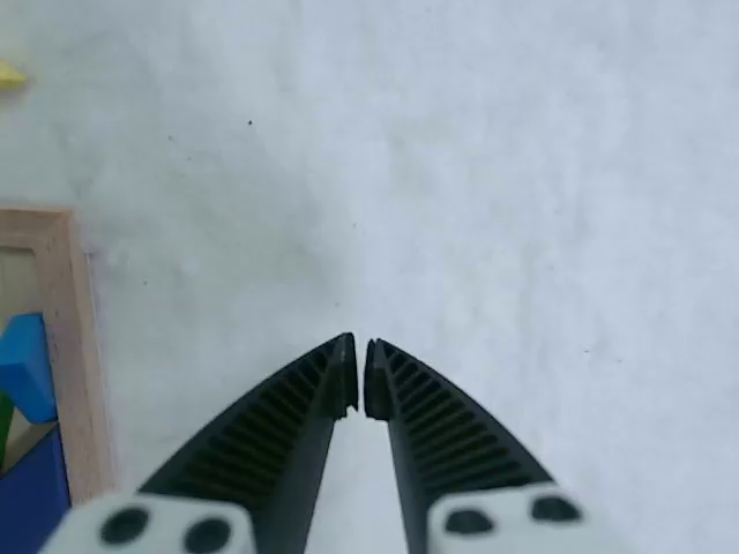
Tell me how far into the scene point (610, 356) sits, measured from the camera. No need to be exact. roughly 6 inches
From where this photo was taken, how far away is point (280, 292)? No need to be exact. roughly 6 inches
Give me the range from the camera to point (173, 151). No need to be exact. roughly 5 inches
Judging by depth only, is point (32, 83) nearer to the viewer than point (163, 529)? Answer yes or no. no
